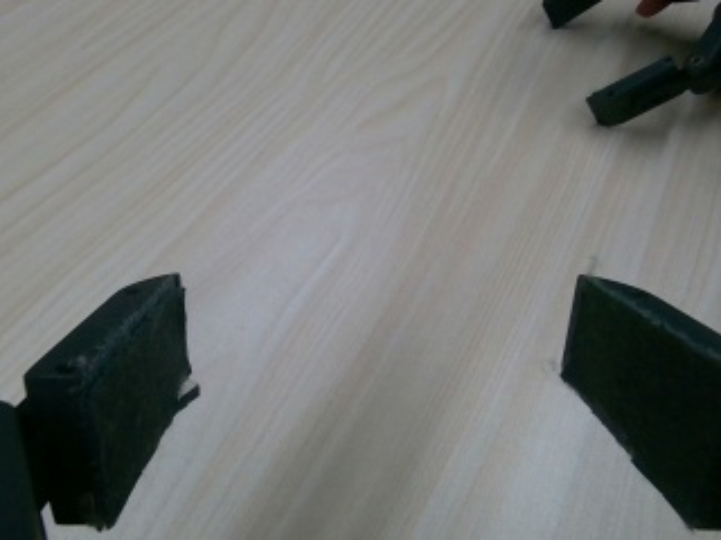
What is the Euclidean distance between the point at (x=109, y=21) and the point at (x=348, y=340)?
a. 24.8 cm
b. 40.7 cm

a. 24.8 cm

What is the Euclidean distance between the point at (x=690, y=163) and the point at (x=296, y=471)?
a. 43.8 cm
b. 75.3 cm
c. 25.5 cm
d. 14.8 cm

c. 25.5 cm

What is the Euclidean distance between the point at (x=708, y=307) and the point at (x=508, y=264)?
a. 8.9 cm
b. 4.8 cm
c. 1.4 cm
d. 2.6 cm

a. 8.9 cm

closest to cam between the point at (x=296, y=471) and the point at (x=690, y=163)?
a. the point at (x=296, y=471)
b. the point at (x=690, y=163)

a. the point at (x=296, y=471)

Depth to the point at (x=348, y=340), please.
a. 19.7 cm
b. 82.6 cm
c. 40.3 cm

a. 19.7 cm

